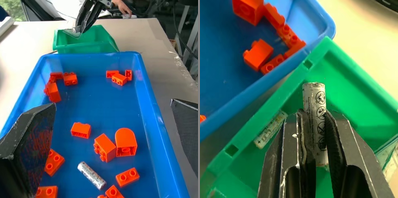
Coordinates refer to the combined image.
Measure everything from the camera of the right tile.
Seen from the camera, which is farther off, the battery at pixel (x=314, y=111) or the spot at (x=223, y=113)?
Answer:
That's the spot at (x=223, y=113).
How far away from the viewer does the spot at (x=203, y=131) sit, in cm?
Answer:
It's about 11.9 centimetres away.
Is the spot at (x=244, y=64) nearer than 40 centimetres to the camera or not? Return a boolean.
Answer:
True
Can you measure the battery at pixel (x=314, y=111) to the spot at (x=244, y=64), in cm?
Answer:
Roughly 13.1 centimetres in a straight line.
